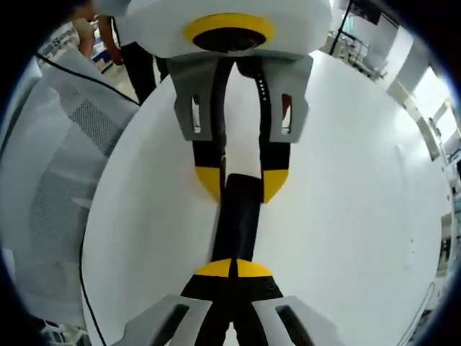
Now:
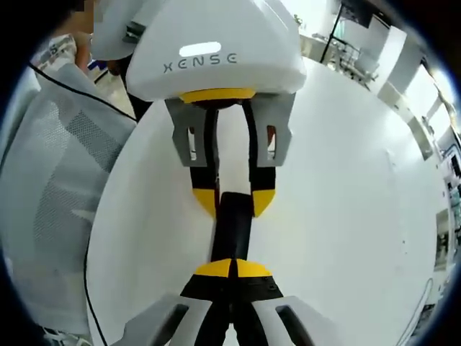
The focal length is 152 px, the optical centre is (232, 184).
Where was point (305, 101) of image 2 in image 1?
[316, 91]
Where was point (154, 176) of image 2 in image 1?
[155, 160]
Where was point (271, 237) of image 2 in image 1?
[279, 229]
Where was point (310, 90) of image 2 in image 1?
[320, 81]
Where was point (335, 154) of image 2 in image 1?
[345, 146]
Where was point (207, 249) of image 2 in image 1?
[209, 240]
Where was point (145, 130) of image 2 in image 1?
[147, 113]
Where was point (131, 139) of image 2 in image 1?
[133, 122]
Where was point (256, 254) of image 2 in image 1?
[263, 245]
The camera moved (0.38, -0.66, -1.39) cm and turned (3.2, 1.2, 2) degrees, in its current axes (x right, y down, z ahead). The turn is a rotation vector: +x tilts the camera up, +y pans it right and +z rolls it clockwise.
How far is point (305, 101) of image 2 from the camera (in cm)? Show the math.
Same point in image 1: (316, 91)
Lens distortion: too large to triangulate
Depth ≈ 26.5 cm
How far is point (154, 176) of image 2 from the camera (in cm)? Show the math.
Same point in image 1: (155, 160)
Lens distortion: too large to triangulate
Depth ≈ 19.2 cm
